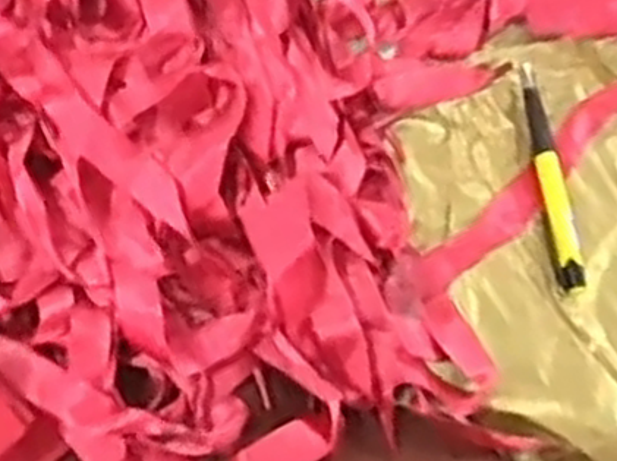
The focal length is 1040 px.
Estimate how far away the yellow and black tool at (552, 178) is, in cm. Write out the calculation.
Edges: (526, 65), (574, 290)
True size parallel to the image plane ≈ 11.8 cm
Apparent size = √((574 − 526)² + (290 − 65)²) = 230 px
Distance = focal length × true size ÷ apparent size = 1040 × 11.8 ÷ 230 = 53.4 cm
